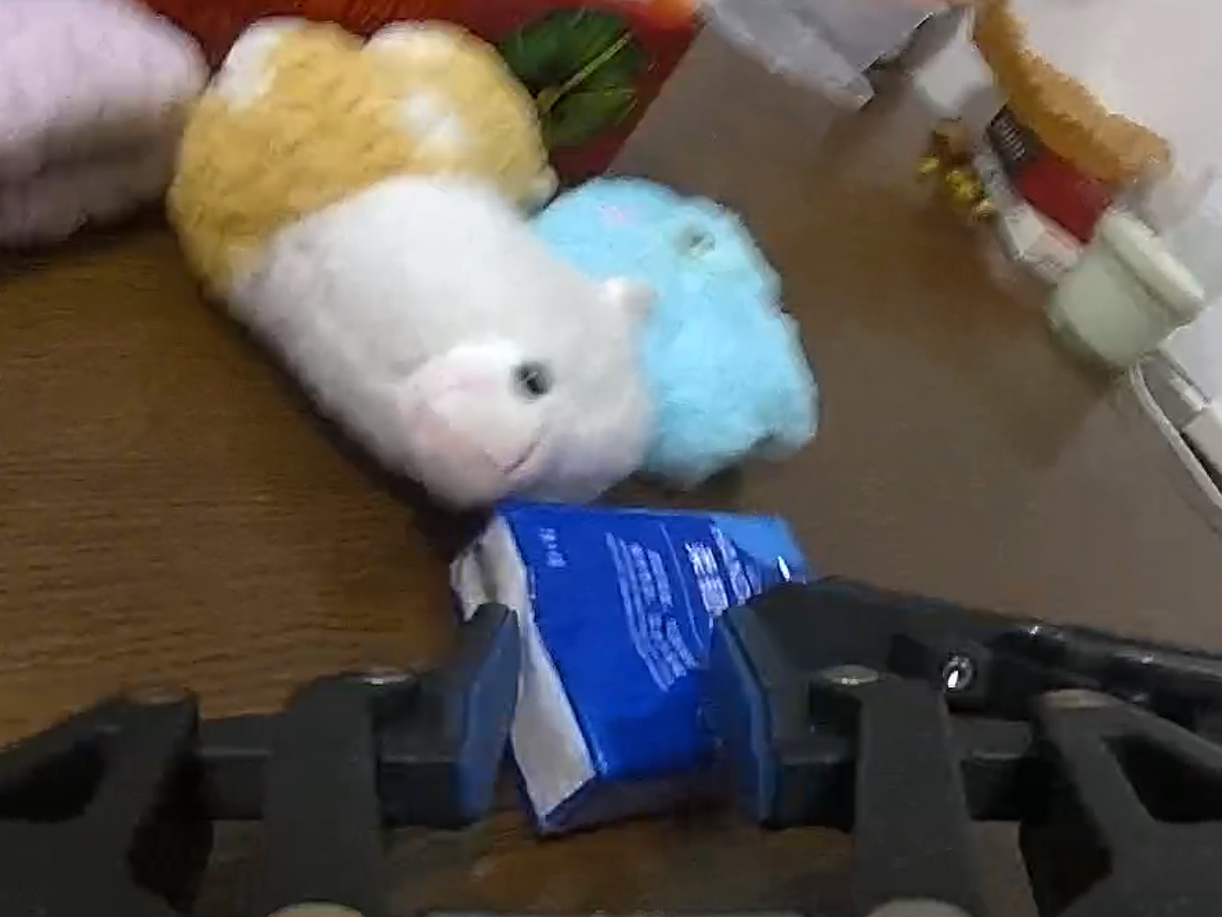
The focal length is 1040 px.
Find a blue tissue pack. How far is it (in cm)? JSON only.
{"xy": [614, 599], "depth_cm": 17.4}
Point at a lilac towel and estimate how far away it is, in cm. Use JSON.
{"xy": [0, 112], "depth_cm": 16.3}
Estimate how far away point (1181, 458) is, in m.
0.508
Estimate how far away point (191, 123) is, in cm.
19.2
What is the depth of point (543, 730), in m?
0.158
